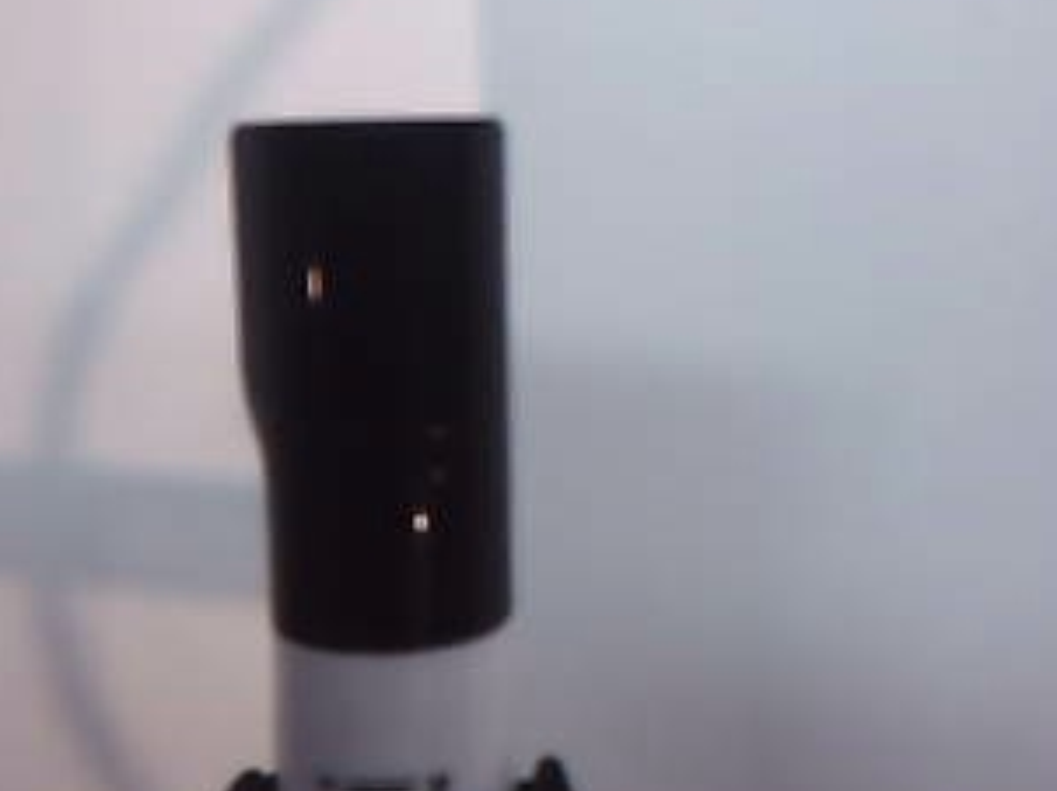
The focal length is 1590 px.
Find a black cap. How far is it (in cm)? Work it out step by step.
Location: (369, 222)
Edges: (366, 120), (375, 648)
Size in pixels = √((375 − 366)² + (648 − 120)²) = 528 px
Real size ≈ 2.8 cm
Distance = focal length × real size / size in pixels = 1590 × 2.8 / 528 = 8.4 cm
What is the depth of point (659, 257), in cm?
15.2
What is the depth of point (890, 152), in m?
0.148
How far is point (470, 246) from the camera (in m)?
0.088
